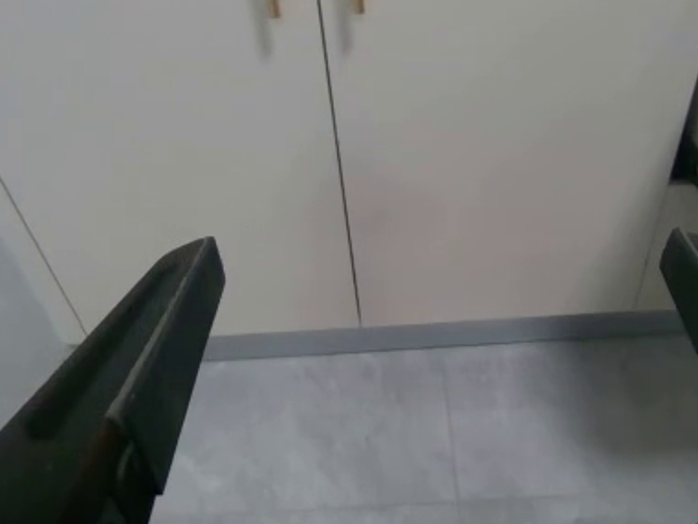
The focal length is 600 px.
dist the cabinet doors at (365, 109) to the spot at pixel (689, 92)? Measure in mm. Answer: The cabinet doors at (365, 109) and the spot at pixel (689, 92) are 372 mm apart.
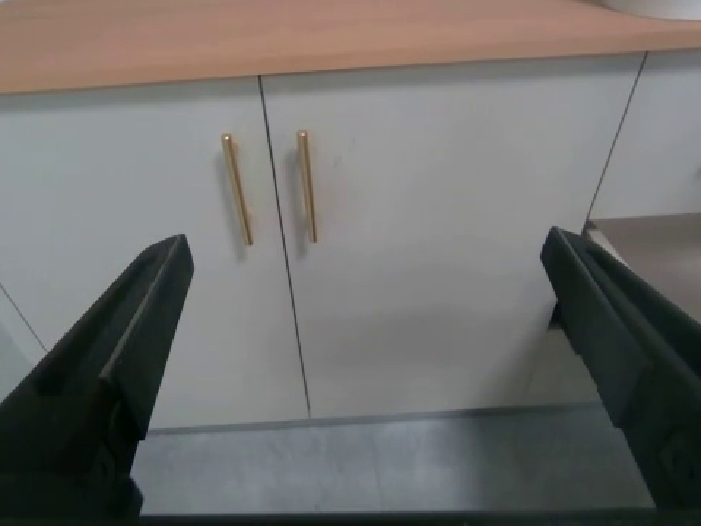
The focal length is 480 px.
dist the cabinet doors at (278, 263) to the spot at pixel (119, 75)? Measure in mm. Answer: The cabinet doors at (278, 263) and the spot at pixel (119, 75) are 294 mm apart.
